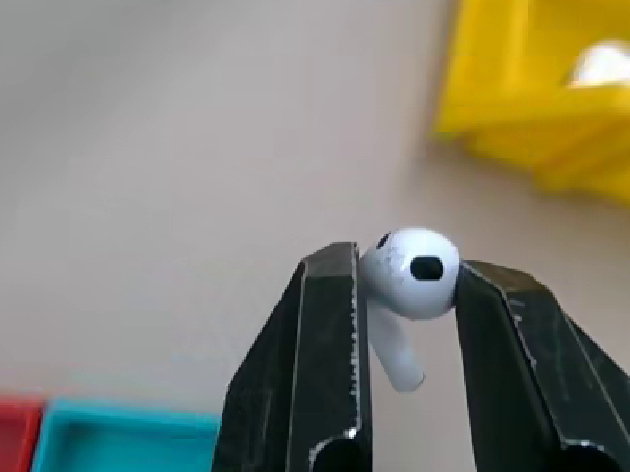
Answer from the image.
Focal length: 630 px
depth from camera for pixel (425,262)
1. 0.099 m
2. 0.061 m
1

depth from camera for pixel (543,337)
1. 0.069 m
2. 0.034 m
1

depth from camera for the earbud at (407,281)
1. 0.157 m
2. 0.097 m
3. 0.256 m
2

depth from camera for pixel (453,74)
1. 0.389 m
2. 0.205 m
2

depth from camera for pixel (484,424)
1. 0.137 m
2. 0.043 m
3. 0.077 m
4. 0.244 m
3

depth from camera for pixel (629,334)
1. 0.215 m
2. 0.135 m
1

